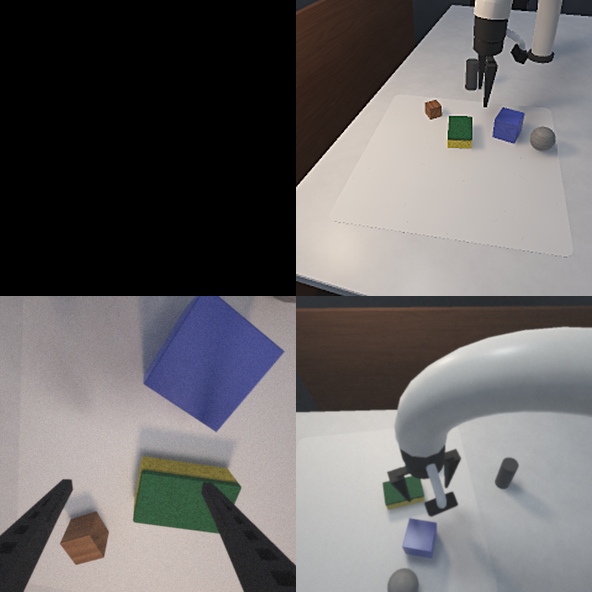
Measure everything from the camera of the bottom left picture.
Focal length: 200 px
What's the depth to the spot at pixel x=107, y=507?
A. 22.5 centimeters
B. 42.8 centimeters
A.
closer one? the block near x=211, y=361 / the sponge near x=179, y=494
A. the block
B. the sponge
A.
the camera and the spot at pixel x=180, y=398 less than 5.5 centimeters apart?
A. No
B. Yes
A.
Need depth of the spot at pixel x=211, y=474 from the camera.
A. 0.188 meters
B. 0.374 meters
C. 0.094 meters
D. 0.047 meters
A.
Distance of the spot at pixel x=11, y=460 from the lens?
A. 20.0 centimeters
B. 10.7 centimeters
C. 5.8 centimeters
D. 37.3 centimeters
A.
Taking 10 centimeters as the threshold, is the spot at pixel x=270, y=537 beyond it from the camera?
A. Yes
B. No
A.
